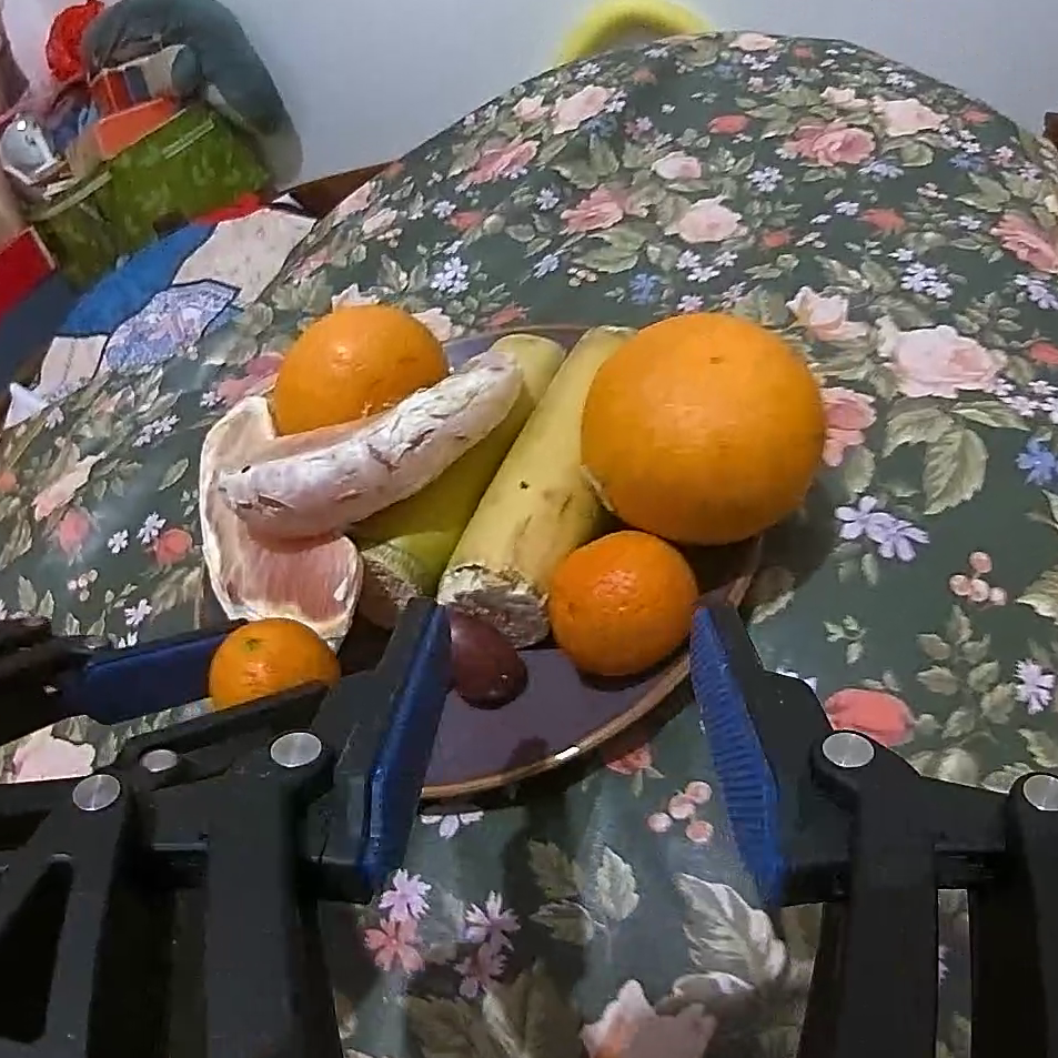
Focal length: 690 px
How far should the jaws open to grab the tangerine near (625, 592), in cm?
3.7 cm
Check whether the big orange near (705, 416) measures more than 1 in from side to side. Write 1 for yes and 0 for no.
1
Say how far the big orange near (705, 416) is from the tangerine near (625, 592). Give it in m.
0.045 m
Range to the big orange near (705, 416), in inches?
6.2 in
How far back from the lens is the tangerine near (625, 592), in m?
0.157 m
